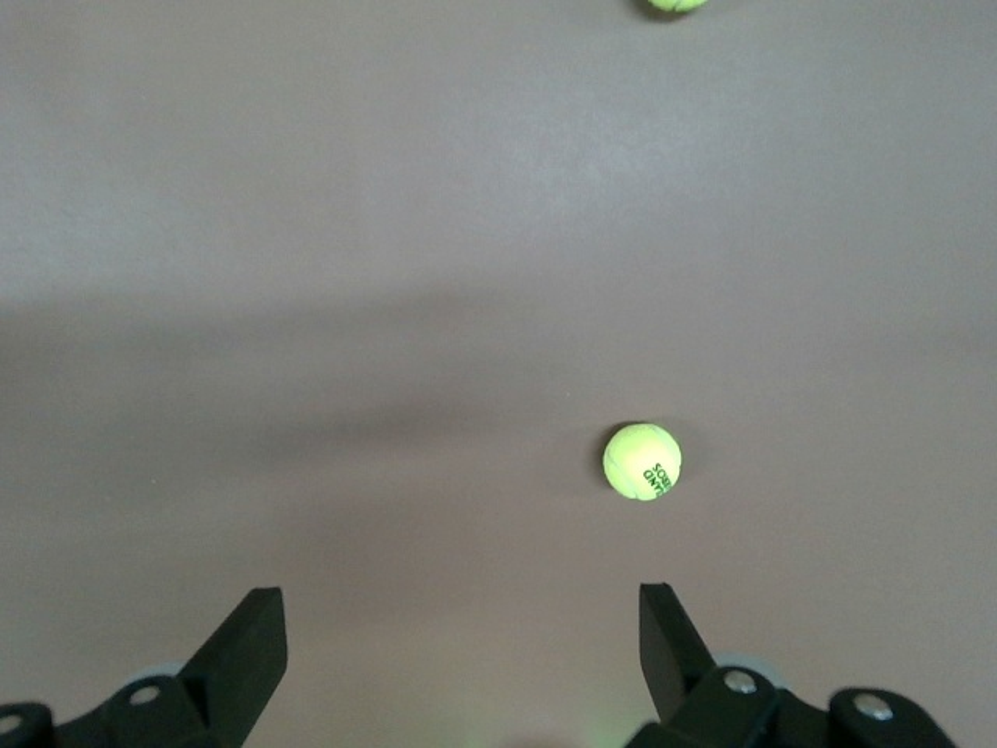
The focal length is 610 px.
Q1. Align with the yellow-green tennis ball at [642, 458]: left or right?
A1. right

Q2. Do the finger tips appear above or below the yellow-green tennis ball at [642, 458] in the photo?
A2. below

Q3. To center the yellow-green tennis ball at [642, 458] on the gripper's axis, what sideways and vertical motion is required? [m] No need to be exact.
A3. 0.14 to the right, 0.05 down

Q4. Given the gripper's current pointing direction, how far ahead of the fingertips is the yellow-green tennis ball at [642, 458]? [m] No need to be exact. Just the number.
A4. 0.35

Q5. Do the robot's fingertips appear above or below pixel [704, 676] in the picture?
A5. above

